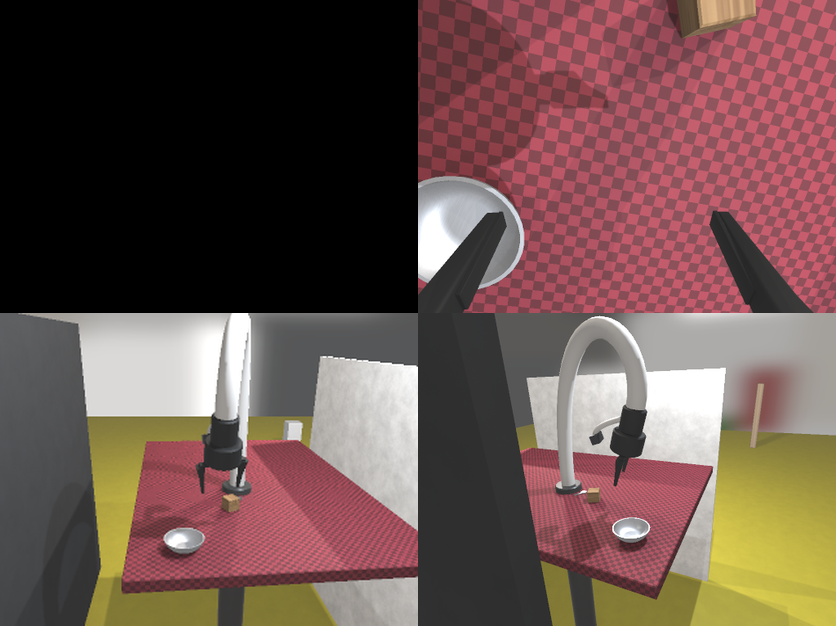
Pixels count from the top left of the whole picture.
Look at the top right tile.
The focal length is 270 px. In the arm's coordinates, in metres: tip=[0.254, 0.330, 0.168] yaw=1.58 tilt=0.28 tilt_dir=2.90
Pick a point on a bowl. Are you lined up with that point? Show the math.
Bowl: at (448, 222)
Spot straight below the gripper: (599, 155)
Offset right in the picture: about -0.116 m
Offset up in the picture: about -0.050 m
Picture right, in the arm's axes = (cos(yaw), sin(yaw)) = (cos(1.58), sin(1.58)) = (-0.009, 1.000)
Picture up, in the arm's axes = (-sin(yaw), cos(yaw)) = (-1.000, -0.009)
Move = offset right * picture right + offset up * picture up = -0.116 * (-0.009, 1.000) + (-0.050) * (-1.000, -0.009) = (0.051, -0.116) m
Target = tip + move = (0.254, 0.330) + (0.051, -0.116) = (0.305, 0.214) m
Distance to move = sqrt(0.051^2 + (-0.116)^2) = 0.127 m
Lined up (within 0.02 m)? 0.127 >= 0.02, so no
